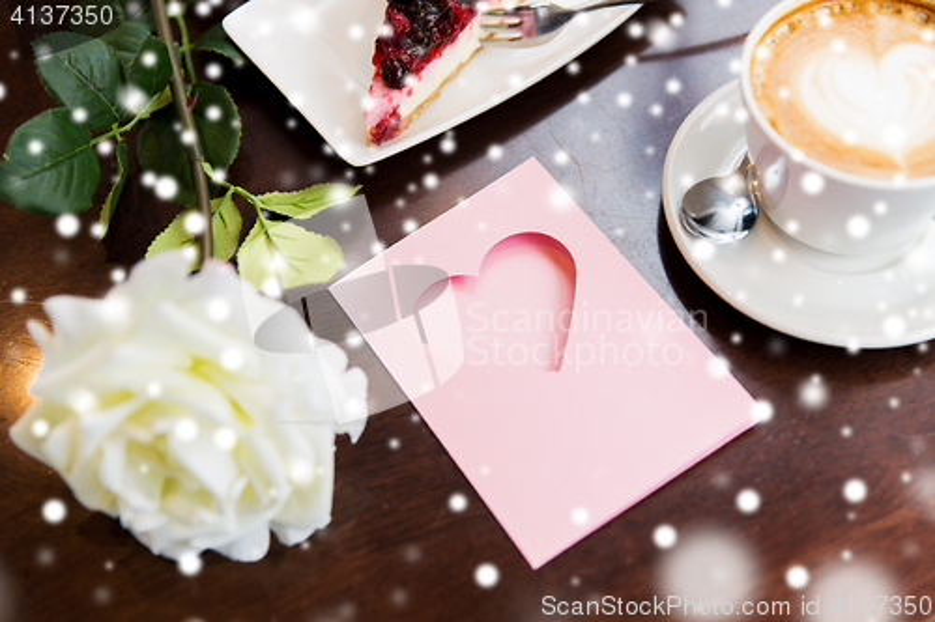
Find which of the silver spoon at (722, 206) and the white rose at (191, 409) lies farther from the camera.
The silver spoon.
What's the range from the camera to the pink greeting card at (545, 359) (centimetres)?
41.7 cm.
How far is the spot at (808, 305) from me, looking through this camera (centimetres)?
39.9 cm.
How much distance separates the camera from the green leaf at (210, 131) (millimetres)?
435 mm.
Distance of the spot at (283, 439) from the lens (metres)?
0.312 m.
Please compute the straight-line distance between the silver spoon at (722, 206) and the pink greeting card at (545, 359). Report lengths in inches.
3.9 in.
